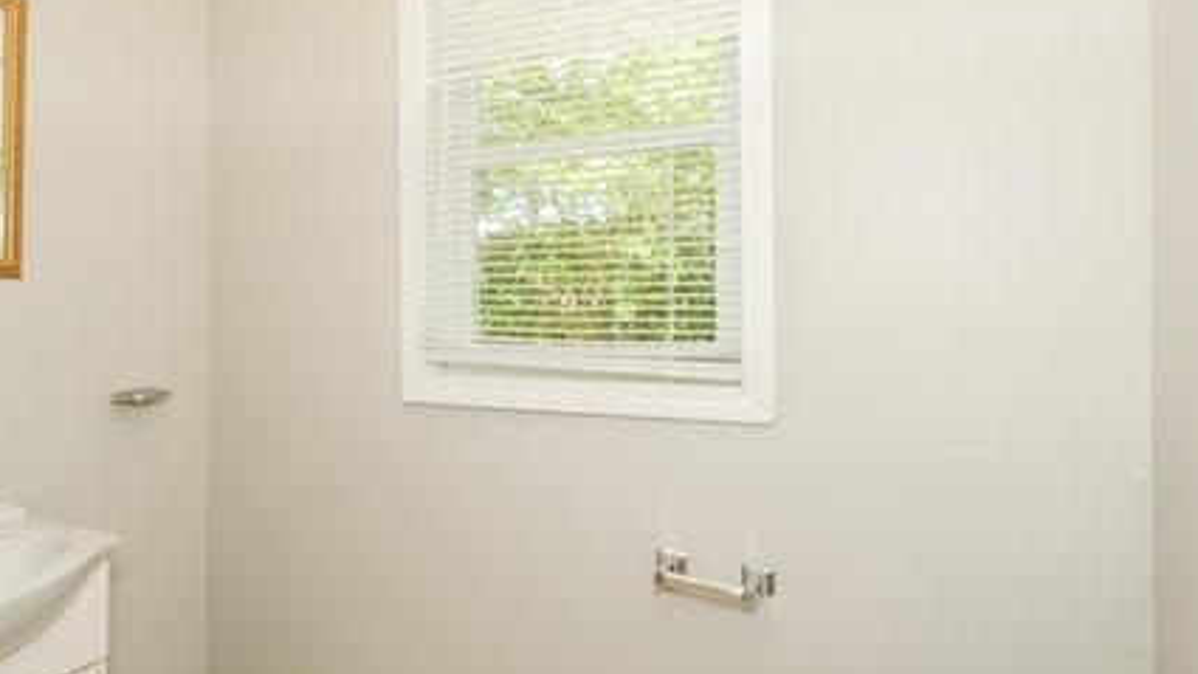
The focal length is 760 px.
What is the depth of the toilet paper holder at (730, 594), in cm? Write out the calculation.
Edges: (653, 569), (776, 590)
Real span ≈ 23.3 cm
Apparent span = √((776 − 653)² + (590 − 569)²) = 125 px
Depth = focal length × real span / apparent span = 760 × 23.3 / 125 = 141.7 cm
